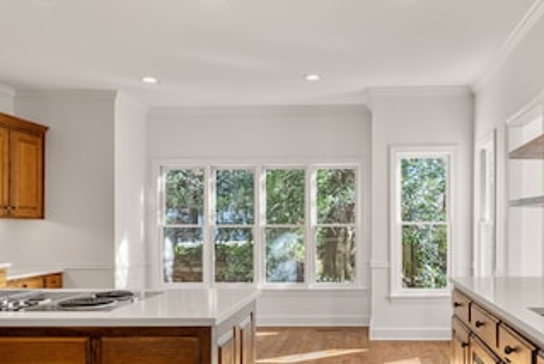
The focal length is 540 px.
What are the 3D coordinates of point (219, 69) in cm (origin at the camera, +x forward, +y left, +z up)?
(526, 46, 103)

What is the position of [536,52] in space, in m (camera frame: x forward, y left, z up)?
(3.54, -1.81, 0.89)

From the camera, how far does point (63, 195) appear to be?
624 centimetres

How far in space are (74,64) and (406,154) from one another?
10.8 feet

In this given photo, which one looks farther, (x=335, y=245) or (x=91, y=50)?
(x=335, y=245)

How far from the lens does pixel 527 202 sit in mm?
2908

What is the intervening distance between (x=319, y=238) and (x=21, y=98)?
3.60 metres

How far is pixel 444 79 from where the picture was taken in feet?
17.3

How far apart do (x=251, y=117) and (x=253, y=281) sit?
2.02m

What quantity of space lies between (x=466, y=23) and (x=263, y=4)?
1436mm

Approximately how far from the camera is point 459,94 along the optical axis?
5604 millimetres

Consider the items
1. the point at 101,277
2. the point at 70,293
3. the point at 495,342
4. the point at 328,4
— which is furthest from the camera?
the point at 101,277

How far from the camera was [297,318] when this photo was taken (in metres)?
6.50

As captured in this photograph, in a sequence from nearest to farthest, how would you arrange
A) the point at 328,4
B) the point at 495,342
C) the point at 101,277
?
the point at 495,342, the point at 328,4, the point at 101,277

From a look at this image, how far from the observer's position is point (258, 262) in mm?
6725

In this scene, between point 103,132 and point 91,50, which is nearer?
point 91,50

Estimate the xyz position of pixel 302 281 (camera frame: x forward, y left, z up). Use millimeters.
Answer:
(6598, -395, -1228)

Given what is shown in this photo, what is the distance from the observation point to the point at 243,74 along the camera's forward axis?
540cm

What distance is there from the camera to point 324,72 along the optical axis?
522cm

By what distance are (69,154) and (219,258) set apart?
6.67 ft

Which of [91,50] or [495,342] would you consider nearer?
[495,342]

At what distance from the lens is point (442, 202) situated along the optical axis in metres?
5.65

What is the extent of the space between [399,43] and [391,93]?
145cm
